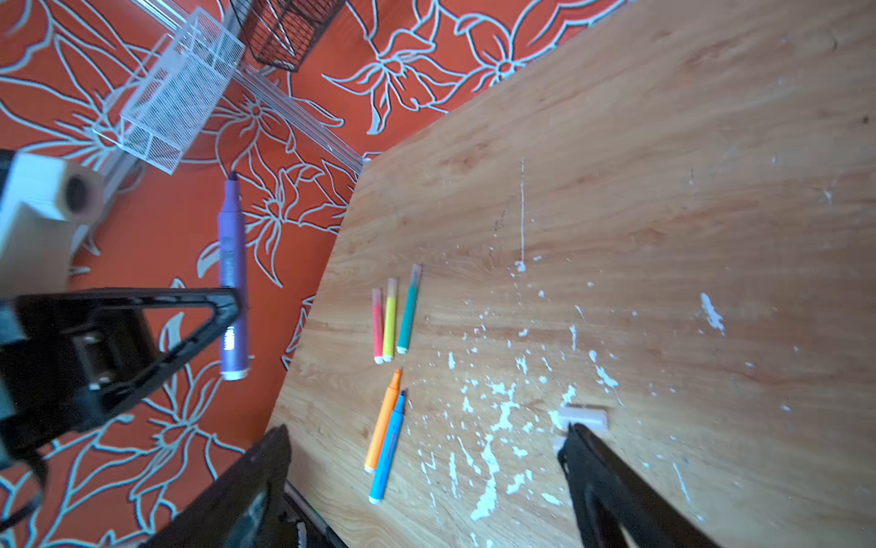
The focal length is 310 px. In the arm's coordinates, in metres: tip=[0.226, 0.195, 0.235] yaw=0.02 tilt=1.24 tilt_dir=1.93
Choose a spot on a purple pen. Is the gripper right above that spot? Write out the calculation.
Purple pen: pixel (232, 244)
Going straight down, the gripper lands at: (638, 474)
Offset right in the image ≈ -0.116 m
Offset up in the image ≈ 0.110 m
Image right, in the arm's axes = (cos(yaw), sin(yaw)) = (cos(0.02), sin(0.02)) = (1.000, 0.020)
Image up, in the arm's axes = (-sin(yaw), cos(yaw)) = (-0.020, 1.000)
Move = offset right × image right + offset up × image up = -0.116 × (1.000, 0.020) + 0.110 × (-0.020, 1.000) = (-0.118, 0.108) m
New position = tip + move = (0.226, 0.195) + (-0.118, 0.108) = (0.108, 0.303) m
Distance to move = √((-0.118)² + 0.108²) = 0.160 m
Lined up (within 0.02 m)? 0.160 ≥ 0.02, so no
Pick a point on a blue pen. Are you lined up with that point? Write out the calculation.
Blue pen: pixel (393, 429)
Going straight down, the gripper lands at: (638, 474)
Offset right in the image ≈ -0.262 m
Offset up in the image ≈ 0.060 m
Image right, in the arm's axes = (cos(yaw), sin(yaw)) = (cos(0.02), sin(0.02)) = (1.000, 0.020)
Image up, in the arm's axes = (-sin(yaw), cos(yaw)) = (-0.020, 1.000)
Move = offset right × image right + offset up × image up = -0.262 × (1.000, 0.020) + 0.060 × (-0.020, 1.000) = (-0.263, 0.055) m
New position = tip + move = (0.226, 0.195) + (-0.263, 0.055) = (-0.037, 0.250) m
Distance to move = √((-0.263)² + 0.055²) = 0.269 m
Lined up (within 0.02 m)? 0.269 ≥ 0.02, so no
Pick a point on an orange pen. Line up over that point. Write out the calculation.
Orange pen: pixel (390, 396)
Going straight down, the gripper lands at: (638, 474)
Offset right in the image ≈ -0.269 m
Offset up in the image ≈ 0.099 m
Image right, in the arm's axes = (cos(yaw), sin(yaw)) = (cos(0.02), sin(0.02)) = (1.000, 0.020)
Image up, in the arm's axes = (-sin(yaw), cos(yaw)) = (-0.020, 1.000)
Move = offset right × image right + offset up × image up = -0.269 × (1.000, 0.020) + 0.099 × (-0.020, 1.000) = (-0.271, 0.094) m
New position = tip + move = (0.226, 0.195) + (-0.271, 0.094) = (-0.045, 0.289) m
Distance to move = √((-0.271)² + 0.094²) = 0.287 m
Lined up before moving (within 0.02 m)? 0.287 ≥ 0.02, so no
